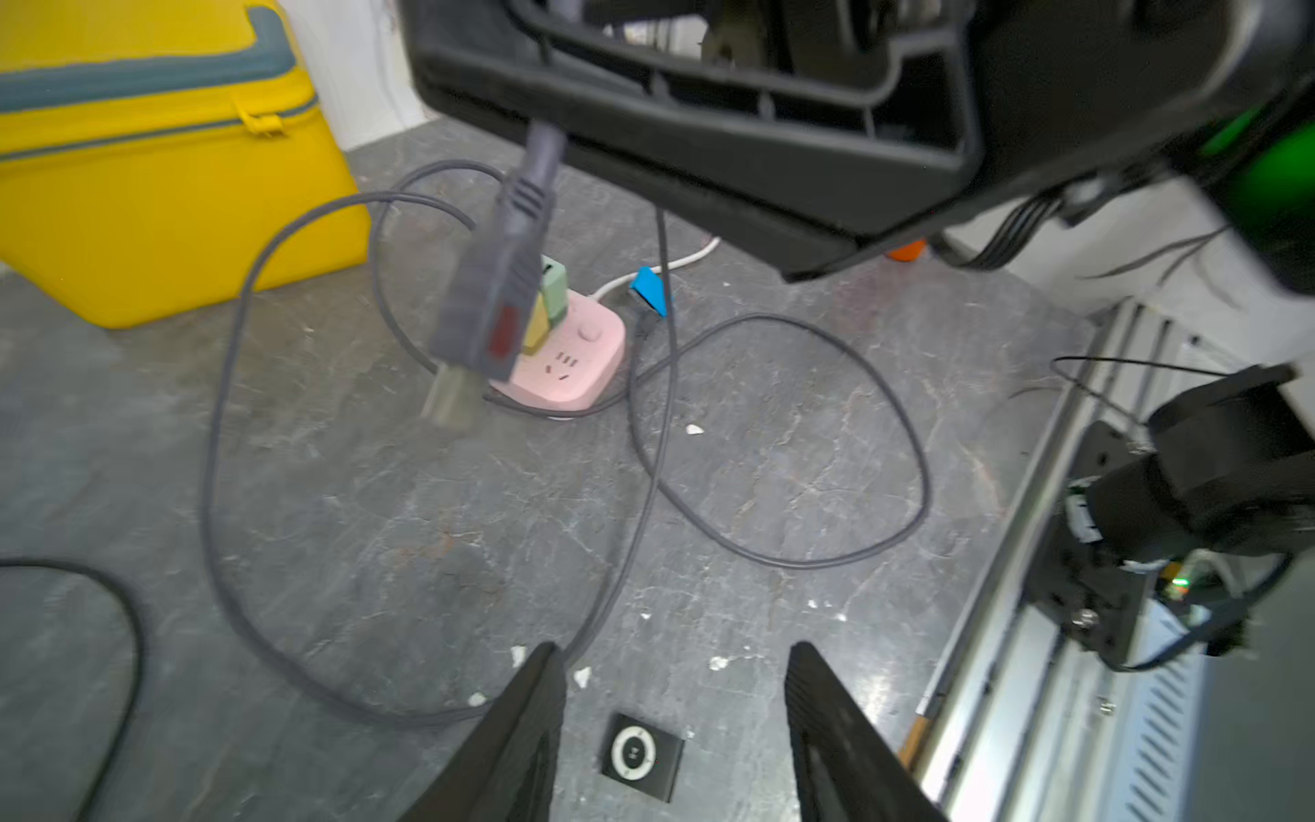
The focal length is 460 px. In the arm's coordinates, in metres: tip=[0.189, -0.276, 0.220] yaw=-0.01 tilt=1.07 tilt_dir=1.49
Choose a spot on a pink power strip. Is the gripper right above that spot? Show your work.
Pink power strip: at (570, 362)
Spot straight below the gripper: (623, 714)
Gap right in the image ≈ -0.053 m
Gap up in the image ≈ 0.214 m
Image right, in the arm's axes = (cos(yaw), sin(yaw)) = (cos(-0.01), sin(-0.01)) = (1.000, -0.010)
Image up, in the arm's axes = (-sin(yaw), cos(yaw)) = (0.010, 1.000)
Move = gap right × image right + gap up × image up = -0.053 × (1.000, -0.010) + 0.214 × (0.010, 1.000) = (-0.051, 0.215) m
Target = tip + move = (0.189, -0.276) + (-0.051, 0.215) = (0.138, -0.061) m
Length of the move = √((-0.051)² + 0.215²) = 0.221 m
Lined up (within 0.02 m)? 0.221 ≥ 0.02, so no
